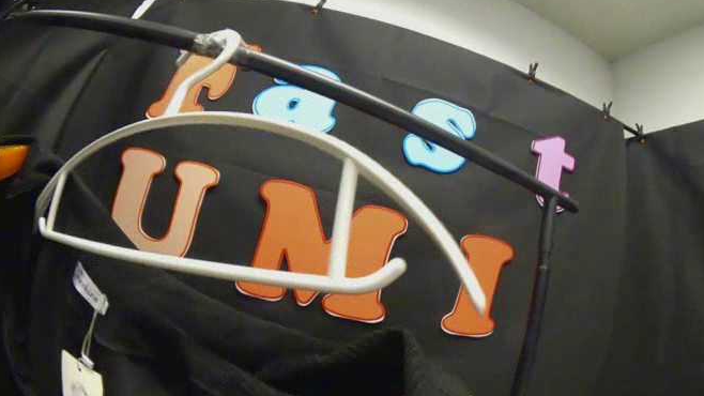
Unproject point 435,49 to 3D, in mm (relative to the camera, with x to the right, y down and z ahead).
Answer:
(255, -575, 1033)

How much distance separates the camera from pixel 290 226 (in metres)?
0.88

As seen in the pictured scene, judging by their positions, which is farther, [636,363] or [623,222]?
[623,222]

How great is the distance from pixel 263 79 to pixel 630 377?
162.3cm

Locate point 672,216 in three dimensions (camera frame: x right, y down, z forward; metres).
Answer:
(1.086, 0.047, 0.789)

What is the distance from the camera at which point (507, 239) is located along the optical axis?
3.029ft

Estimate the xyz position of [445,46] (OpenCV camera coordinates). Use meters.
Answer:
(0.291, -0.600, 1.042)

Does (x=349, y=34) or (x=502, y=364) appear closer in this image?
(x=502, y=364)

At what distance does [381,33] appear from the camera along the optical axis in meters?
1.03

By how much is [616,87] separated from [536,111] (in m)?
1.40

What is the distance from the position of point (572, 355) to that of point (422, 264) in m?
0.64

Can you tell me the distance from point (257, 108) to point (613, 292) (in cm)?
134.0

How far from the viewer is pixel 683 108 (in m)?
1.15

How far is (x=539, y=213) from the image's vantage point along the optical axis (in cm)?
95.6

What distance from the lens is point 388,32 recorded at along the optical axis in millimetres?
1032

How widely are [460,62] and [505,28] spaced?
1040mm

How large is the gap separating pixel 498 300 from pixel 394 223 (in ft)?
1.27

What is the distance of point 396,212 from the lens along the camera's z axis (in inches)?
36.34

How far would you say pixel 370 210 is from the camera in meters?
0.91

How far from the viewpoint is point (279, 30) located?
1.00 metres
